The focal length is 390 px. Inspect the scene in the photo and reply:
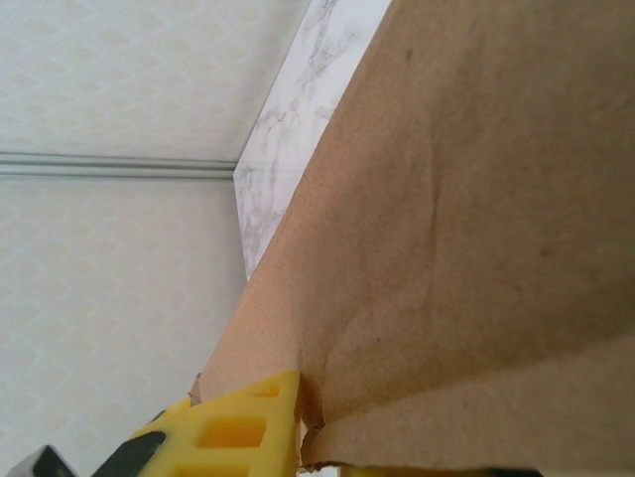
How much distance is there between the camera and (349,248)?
0.071 m

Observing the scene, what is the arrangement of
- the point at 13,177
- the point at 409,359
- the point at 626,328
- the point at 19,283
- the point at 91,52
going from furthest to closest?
the point at 13,177 > the point at 19,283 > the point at 91,52 > the point at 409,359 > the point at 626,328

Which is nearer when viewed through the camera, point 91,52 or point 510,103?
point 510,103

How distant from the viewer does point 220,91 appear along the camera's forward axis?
57.5 centimetres

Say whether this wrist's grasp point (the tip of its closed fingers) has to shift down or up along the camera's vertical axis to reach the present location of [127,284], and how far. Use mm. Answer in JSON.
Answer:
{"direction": "down", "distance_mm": 38}

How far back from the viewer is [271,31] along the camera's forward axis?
0.483 meters

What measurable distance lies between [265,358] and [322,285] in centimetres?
3.4

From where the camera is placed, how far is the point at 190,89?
55.8cm

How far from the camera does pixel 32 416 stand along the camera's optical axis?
0.557m

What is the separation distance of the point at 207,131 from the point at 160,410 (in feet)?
1.539

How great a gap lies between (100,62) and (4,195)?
1.057ft

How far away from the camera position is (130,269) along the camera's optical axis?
67.8cm

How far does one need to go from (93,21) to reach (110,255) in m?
0.382

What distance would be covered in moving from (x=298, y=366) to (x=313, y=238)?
30mm

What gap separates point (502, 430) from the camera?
0.156 ft

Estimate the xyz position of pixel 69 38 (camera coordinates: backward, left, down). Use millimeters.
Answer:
(-435, 278, -229)

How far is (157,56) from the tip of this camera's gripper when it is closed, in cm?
51.5

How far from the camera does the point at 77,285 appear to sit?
0.636 metres

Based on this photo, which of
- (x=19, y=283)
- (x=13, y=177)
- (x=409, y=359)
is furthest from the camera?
(x=13, y=177)

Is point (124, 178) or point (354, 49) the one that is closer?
point (354, 49)

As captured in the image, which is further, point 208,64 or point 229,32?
point 208,64

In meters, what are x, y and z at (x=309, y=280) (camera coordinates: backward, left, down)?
(-0.081, 0.002, 0.008)

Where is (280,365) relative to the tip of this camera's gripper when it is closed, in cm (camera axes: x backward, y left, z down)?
(-0.2, 1.0, -0.6)

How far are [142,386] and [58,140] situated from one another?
415 millimetres

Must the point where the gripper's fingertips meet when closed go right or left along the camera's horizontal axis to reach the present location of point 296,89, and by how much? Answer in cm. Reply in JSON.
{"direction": "left", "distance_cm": 2.6}

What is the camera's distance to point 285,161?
0.502m

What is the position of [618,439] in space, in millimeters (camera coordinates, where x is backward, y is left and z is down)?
(-38, -30, 19)
